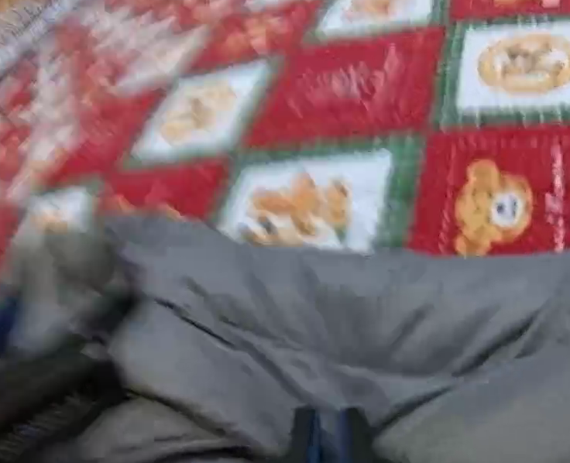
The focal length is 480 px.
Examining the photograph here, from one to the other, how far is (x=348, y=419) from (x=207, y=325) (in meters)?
0.06

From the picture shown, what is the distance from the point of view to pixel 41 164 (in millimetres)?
365

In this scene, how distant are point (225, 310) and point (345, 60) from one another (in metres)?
0.15

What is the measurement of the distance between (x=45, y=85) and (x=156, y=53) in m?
0.31

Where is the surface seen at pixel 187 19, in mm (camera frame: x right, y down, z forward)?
(-96, -209, 426)

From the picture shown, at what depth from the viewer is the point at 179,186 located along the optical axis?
0.22m

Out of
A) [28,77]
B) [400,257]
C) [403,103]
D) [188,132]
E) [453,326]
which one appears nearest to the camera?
[453,326]

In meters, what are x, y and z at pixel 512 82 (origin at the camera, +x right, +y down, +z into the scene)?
(0.090, -0.064, 0.171)

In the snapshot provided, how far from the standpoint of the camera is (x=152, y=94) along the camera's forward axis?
1.071ft

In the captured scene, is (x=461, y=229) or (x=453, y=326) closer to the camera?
(x=453, y=326)

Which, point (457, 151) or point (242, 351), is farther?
point (457, 151)

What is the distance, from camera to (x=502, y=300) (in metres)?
0.11

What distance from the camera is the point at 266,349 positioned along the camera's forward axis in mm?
130

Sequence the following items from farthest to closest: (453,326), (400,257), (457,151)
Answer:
1. (457,151)
2. (400,257)
3. (453,326)

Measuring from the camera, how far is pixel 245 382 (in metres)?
0.12

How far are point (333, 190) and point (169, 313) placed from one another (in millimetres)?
73

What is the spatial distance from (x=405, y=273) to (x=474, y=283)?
0.063 ft

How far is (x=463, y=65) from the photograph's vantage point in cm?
19.0

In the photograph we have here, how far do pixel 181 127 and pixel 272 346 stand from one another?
0.17m

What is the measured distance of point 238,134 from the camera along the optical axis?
229 millimetres

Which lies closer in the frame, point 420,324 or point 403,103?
point 420,324

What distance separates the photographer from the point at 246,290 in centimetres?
14.4

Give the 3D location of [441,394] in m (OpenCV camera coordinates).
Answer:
(0.037, 0.038, 0.104)
